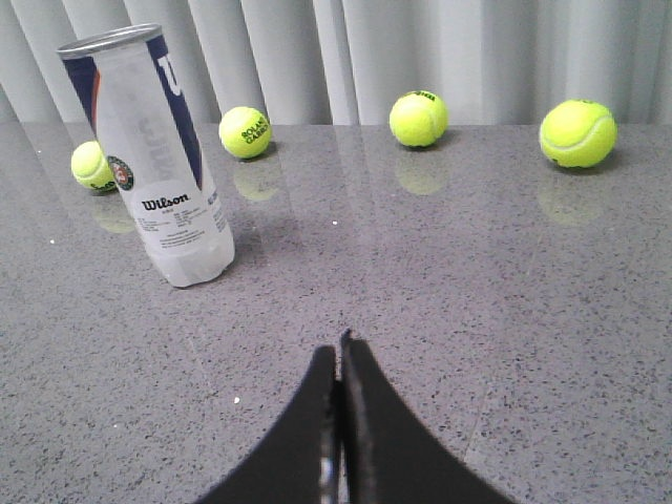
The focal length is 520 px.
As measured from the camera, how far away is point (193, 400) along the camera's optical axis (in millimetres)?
340

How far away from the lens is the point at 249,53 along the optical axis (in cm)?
78.5

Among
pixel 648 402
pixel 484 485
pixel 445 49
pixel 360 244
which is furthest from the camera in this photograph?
pixel 445 49

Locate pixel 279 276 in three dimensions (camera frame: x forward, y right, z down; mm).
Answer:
(445, -46, 32)

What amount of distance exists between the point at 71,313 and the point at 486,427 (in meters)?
0.35

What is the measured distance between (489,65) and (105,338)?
1.665ft

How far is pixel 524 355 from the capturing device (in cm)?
32.7

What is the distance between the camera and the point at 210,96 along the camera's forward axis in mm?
868

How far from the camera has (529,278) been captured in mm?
388

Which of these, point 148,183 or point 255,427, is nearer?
point 255,427

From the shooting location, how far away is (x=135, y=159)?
1.238ft

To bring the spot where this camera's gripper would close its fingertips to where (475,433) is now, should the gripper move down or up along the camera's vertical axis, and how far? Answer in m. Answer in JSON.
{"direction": "down", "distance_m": 0.074}

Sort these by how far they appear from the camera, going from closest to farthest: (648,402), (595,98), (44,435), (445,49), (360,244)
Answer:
(648,402)
(44,435)
(360,244)
(595,98)
(445,49)

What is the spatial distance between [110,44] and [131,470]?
261 mm

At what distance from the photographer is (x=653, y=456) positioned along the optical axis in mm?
258

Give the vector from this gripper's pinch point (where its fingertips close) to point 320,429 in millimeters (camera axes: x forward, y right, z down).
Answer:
(-37, -5, -3)

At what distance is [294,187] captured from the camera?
593mm

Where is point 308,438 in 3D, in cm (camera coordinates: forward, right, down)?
(7.6, -0.4, 2.9)

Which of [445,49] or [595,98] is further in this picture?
[445,49]

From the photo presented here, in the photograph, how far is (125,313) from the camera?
0.44m

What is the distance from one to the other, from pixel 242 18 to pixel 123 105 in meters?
0.46

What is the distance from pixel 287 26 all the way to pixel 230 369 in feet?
1.71

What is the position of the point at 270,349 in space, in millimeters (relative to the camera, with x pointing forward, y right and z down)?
(370, -45, 78)

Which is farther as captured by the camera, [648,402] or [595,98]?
[595,98]

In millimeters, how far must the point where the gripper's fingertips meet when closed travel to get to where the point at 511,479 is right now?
190

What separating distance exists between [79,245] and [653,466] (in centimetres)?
53.0

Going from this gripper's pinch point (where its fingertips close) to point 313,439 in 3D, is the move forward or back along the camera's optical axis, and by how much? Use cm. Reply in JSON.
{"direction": "back", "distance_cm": 4.0}
